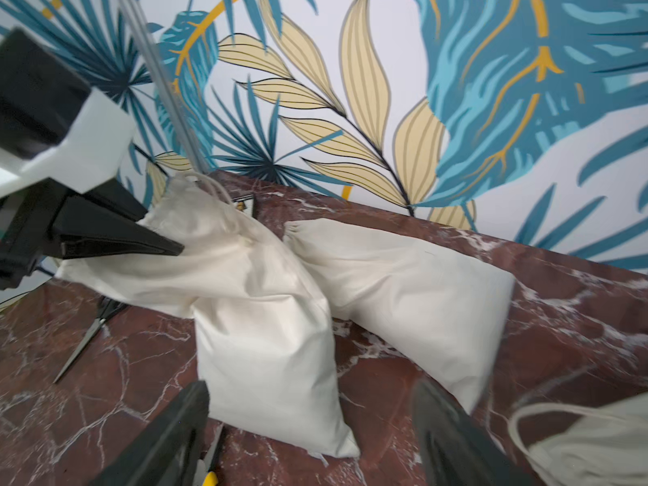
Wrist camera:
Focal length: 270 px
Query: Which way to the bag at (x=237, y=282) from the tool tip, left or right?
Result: The bag at (x=237, y=282)? left.
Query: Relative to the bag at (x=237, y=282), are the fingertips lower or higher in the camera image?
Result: The fingertips are lower in the camera image.
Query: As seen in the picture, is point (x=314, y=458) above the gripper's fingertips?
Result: No.
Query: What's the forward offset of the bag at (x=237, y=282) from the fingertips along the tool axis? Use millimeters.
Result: 129 millimeters along the approach axis.
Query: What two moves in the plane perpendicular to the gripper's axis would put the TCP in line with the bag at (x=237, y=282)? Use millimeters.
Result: Shift 61 millimeters to the left and 46 millimeters down.
